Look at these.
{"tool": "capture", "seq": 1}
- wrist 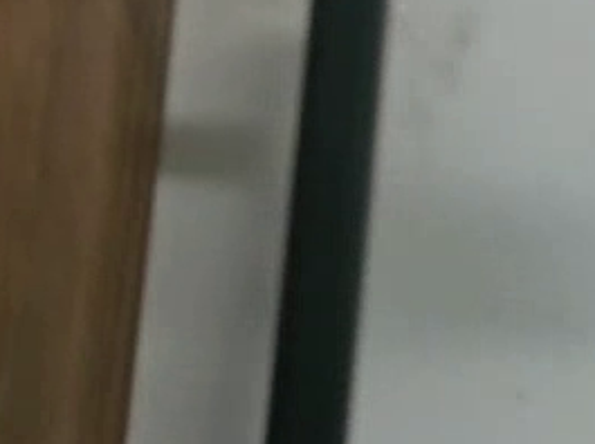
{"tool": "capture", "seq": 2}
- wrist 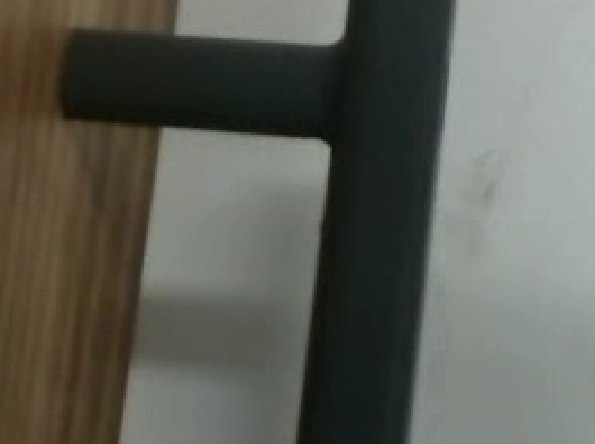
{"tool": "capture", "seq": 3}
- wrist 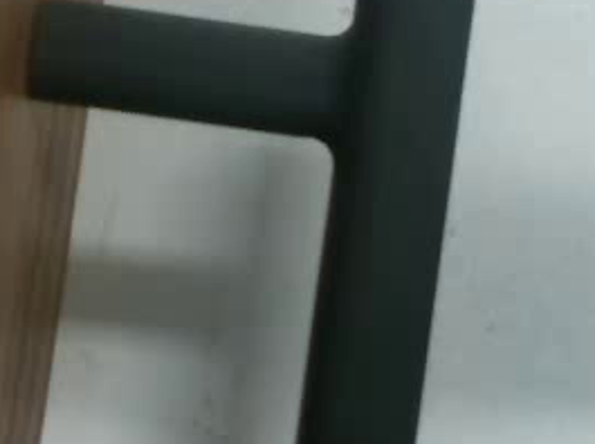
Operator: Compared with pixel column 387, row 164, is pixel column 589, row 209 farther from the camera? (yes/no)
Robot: Yes.
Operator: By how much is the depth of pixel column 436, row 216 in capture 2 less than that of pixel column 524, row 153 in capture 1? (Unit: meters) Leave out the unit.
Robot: 0.063
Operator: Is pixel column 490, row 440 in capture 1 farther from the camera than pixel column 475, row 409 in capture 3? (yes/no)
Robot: Yes.
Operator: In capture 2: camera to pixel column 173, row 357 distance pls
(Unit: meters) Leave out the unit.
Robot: 0.264
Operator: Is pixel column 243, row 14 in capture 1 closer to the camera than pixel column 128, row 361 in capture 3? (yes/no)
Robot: No.
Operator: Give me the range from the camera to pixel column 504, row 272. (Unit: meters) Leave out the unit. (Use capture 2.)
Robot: 0.256
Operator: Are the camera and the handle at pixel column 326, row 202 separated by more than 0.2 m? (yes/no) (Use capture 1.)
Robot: Yes.
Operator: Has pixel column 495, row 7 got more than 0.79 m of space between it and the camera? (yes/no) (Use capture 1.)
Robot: No.
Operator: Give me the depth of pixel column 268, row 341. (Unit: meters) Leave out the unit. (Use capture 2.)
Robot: 0.262
